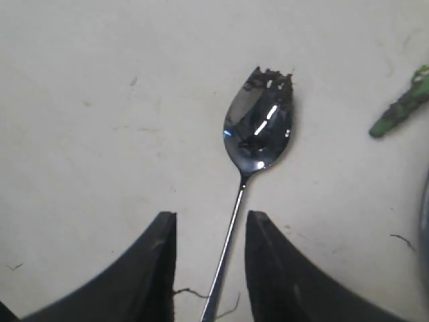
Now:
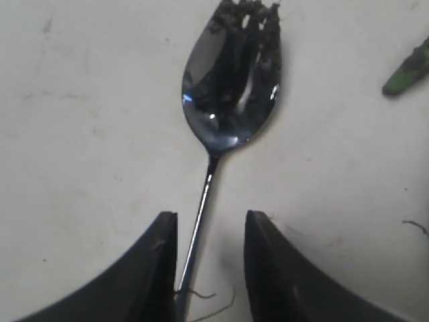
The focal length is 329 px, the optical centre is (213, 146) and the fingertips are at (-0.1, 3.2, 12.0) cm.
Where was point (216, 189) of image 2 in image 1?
[245, 202]
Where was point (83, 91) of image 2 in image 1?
[153, 126]
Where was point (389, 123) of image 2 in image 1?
[376, 157]
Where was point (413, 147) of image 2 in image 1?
[395, 176]
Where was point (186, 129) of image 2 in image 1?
[225, 155]
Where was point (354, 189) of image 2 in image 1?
[351, 207]
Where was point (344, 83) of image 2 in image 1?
[341, 127]
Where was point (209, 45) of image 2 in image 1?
[244, 99]
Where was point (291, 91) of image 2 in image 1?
[302, 132]
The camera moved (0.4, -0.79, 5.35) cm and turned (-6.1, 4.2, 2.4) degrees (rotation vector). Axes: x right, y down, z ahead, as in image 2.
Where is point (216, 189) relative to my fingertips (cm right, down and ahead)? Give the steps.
In image 1: (245, 202)
Lens distortion: small
Without the rotation = (245, 202) rotated by (6.1, -4.2, -2.4) degrees = (222, 165)
Parallax in y = 165 - 189 = -24 px
Pixels from centre = 165 - 146 = 19 px
Depth = (focal length × move down - pixels from centre × move ahead) / parallax = (329 × (-0.79) - 19 × 5.35) / (-24) = (-259.91 - 101.65) / (-24) = -361.56 / (-24) = 15.1 cm
Right of the camera = (x - centre x) × depth / focal length = (216 - 213) × 15.1 / 329 = 0.1 cm
Down from the camera = (y - centre y) × depth / focal length = (189 - 146) × 15.1 / 329 = 2.0 cm
Offset = (right, down, depth) - fingertips = (0.1, 2.0, 15.1) - (-0.1, 3.2, 12.0) = (0.2, -1.2, 3.1) cm
Between the fingers? no
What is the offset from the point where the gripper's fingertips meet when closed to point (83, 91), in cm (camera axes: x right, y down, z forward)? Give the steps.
In image 1: (153, 126)
Lens distortion: small
Without the rotation = (153, 126) rotated by (6.1, -4.2, -2.4) degrees = (125, 93)
Parallax in x = 125 - 83 = 42 px
Pixels from centre = 125 - 213 = -88 px
Depth = (focal length × move right - pixels from centre × move ahead) / parallax = (329 × 0.4 - (-88) × 5.35) / 42 = (131.6 - (-470.8)) / 42 = 602.4 / 42 = 14.3 cm
Right of the camera = (x - centre x) × depth / focal length = (83 - 213) × 14.3 / 329 = -5.7 cm
Down from the camera = (y - centre y) × depth / focal length = (91 - 146) × 14.3 / 329 = -2.4 cm
Offset = (right, down, depth) - fingertips = (-5.7, -2.4, 14.3) - (-0.1, 3.2, 12.0) = (-5.6, -5.6, 2.3) cm
Between the fingers? no
